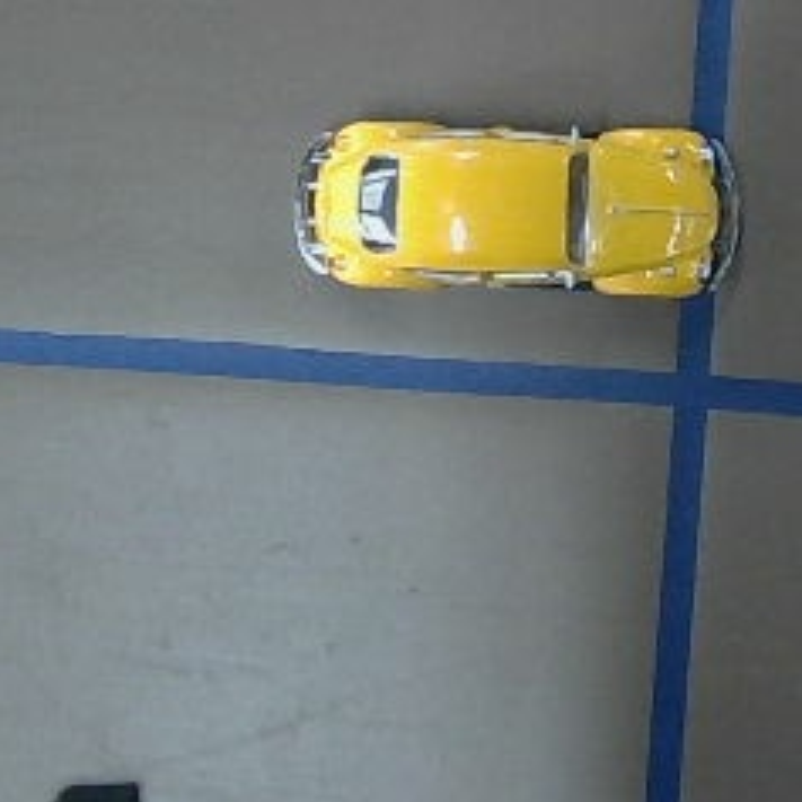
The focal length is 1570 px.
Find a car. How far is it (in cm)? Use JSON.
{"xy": [404, 204], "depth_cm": 42.9}
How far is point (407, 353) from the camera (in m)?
0.470
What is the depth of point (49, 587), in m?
0.472
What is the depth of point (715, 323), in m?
0.466
